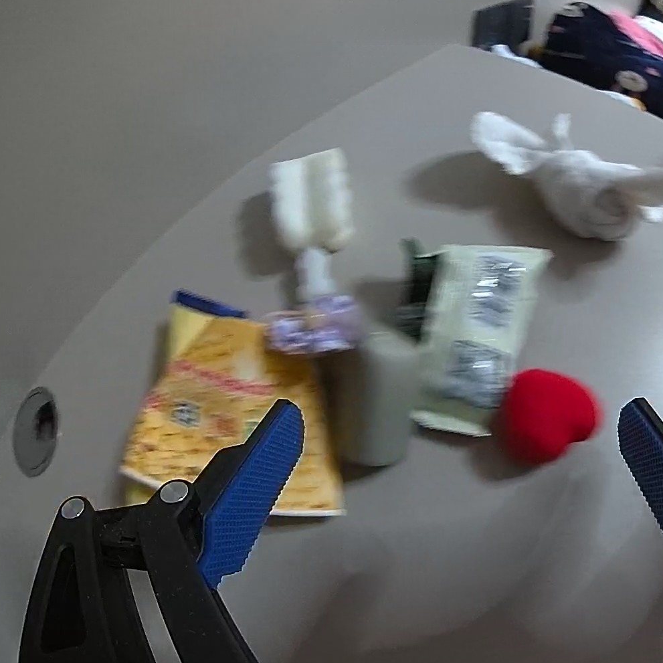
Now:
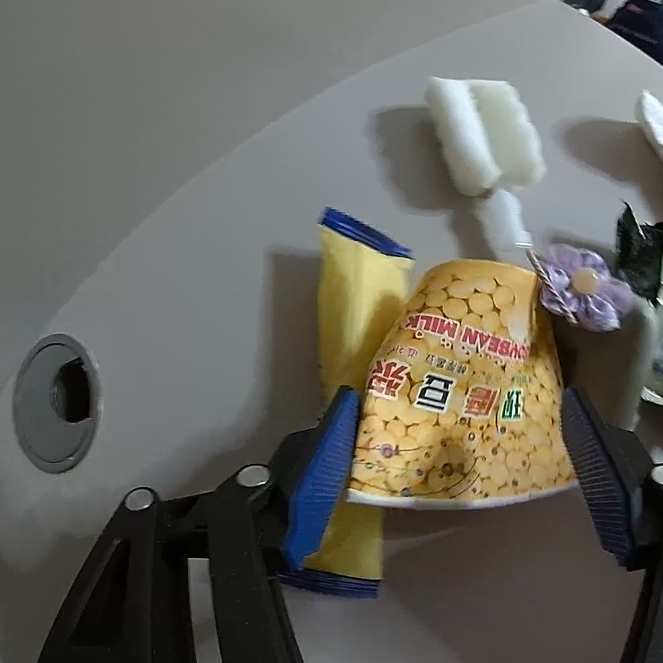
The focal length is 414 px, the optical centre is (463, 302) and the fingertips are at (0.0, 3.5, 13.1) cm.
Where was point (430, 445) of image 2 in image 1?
[182, 451]
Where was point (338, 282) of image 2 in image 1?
[169, 341]
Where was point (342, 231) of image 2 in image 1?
[187, 305]
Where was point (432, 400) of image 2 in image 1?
[182, 420]
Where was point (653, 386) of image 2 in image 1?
[451, 412]
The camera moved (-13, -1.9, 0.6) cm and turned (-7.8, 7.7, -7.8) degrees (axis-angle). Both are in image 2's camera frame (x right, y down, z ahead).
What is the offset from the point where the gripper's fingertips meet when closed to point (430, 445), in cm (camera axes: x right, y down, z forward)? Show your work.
Same point in image 1: (182, 451)
Lens distortion: too large to triangulate
Estimated depth ≈ 12.3 cm
Right of the camera ≈ -1.0 cm
Down from the camera ≈ 4.4 cm
From the fingertips = (right, down, depth) - fingertips = (-1.0, 4.4, 12.3) - (0.0, 3.5, 13.1) = (-1.0, 0.9, -0.8) cm
Between the fingers? yes
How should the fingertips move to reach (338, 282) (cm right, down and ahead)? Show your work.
Same point in image 1: (169, 341)
Lens distortion: too large to triangulate
Estimated depth ≈ 15.0 cm
Right of the camera ≈ -4.7 cm
Down from the camera ≈ -0.7 cm
From the fingertips = (right, down, depth) - fingertips = (-4.7, -0.7, 15.0) - (0.0, 3.5, 13.1) = (-4.7, -4.2, 1.9) cm
Between the fingers? no
